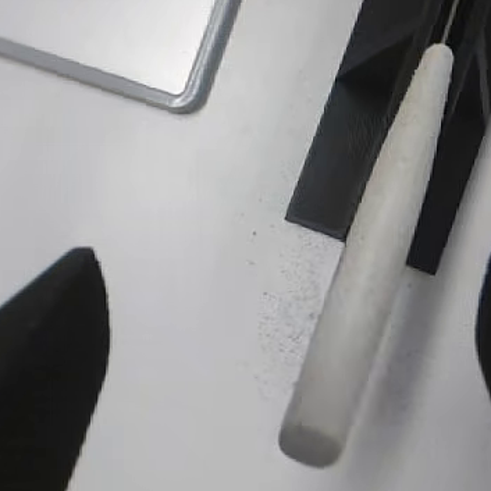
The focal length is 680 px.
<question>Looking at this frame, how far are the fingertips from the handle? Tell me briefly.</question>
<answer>The gap from the gripper tips to the handle is around 0.077 m.</answer>
